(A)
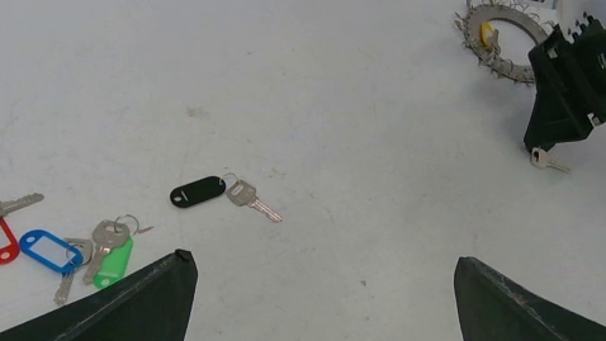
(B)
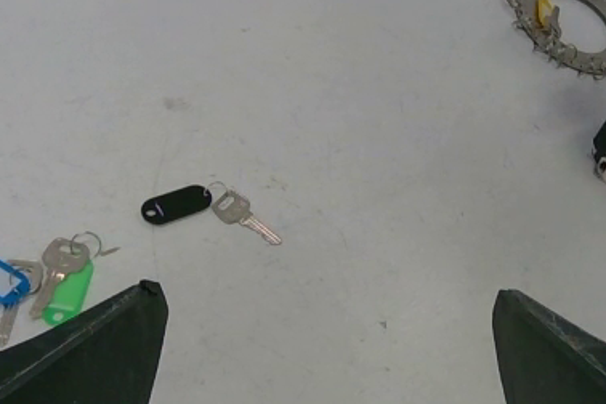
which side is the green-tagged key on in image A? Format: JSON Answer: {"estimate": "left"}
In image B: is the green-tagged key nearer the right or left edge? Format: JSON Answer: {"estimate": "left"}
